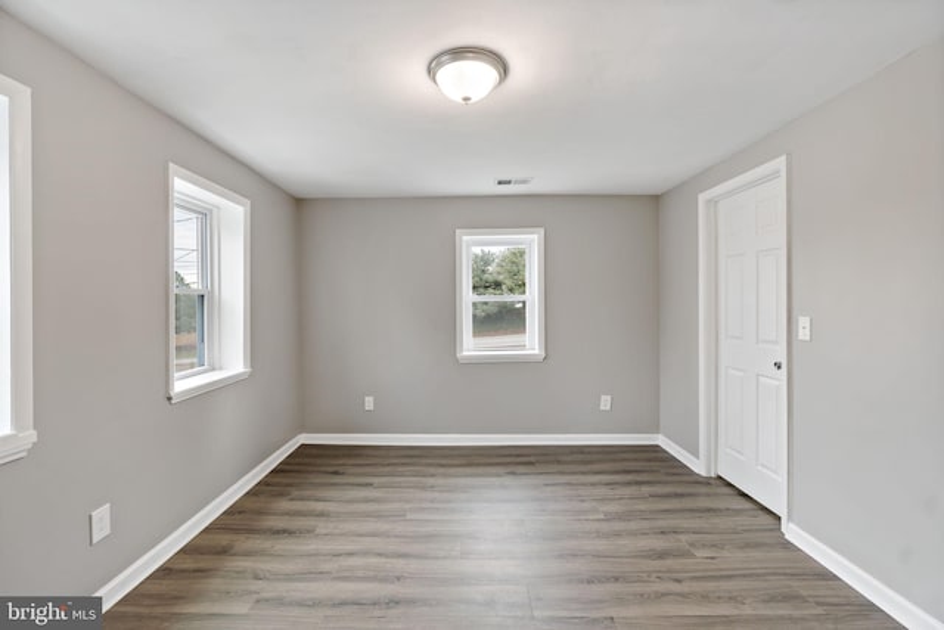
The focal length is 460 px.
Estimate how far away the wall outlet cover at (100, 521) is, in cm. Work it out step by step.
Opposite edges: (109, 503), (92, 545)
Real size ≈ 19.0 cm
Apparent size = √((109 − 92)² + (545 − 503)²) = 45 px
Distance from the camera = focal length × real size / apparent size = 460 × 19.0 / 45 = 194.2 cm
